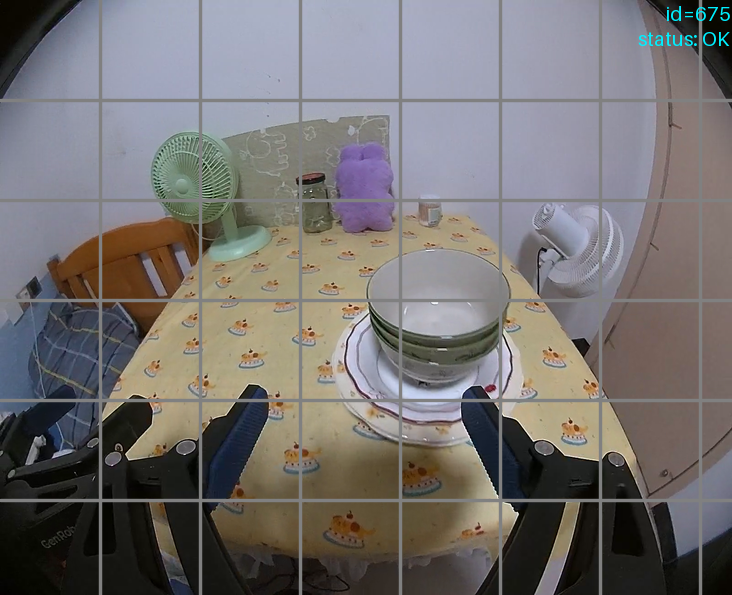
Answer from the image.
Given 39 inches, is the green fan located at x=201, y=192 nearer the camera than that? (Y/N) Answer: Y.
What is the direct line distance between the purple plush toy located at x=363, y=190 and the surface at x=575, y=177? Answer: 28 inches.
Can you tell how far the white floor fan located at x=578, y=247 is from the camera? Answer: 23 inches.
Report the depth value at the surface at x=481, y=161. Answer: 25 inches.
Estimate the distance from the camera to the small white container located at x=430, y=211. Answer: 25 inches.
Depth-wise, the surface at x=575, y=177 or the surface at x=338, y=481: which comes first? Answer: The surface at x=338, y=481.
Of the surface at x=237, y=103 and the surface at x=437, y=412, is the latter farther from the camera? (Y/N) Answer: N.
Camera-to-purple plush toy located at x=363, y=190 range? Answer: 24 inches.
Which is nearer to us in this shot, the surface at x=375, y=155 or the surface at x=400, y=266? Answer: The surface at x=400, y=266.
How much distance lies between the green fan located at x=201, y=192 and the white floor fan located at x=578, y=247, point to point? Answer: 36 inches.
